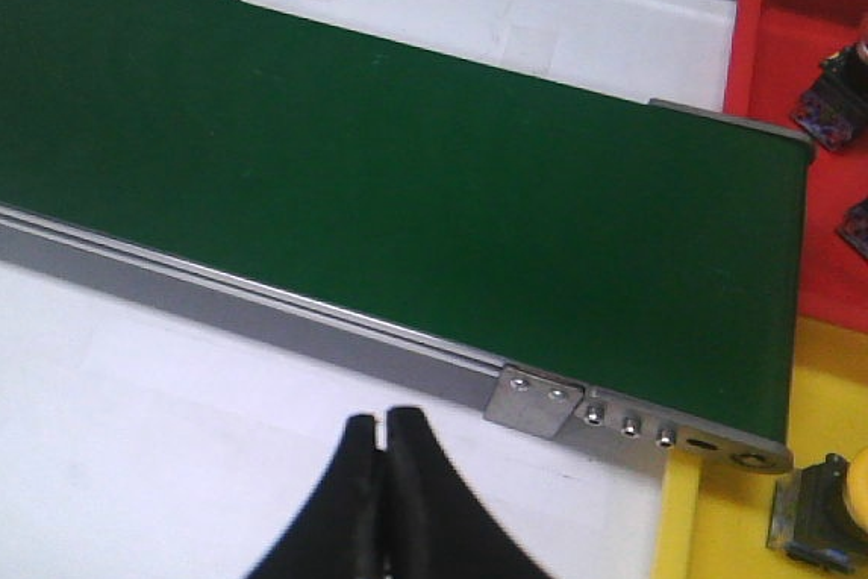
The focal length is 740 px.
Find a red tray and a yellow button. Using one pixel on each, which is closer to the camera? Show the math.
Red tray: at (802, 2), depth ≈ 47.6 cm
Yellow button: at (856, 484), depth ≈ 27.2 cm
Comparison: 27.2 < 47.6
Answer: yellow button
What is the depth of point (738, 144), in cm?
35.2
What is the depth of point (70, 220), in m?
0.33
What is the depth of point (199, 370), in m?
0.37
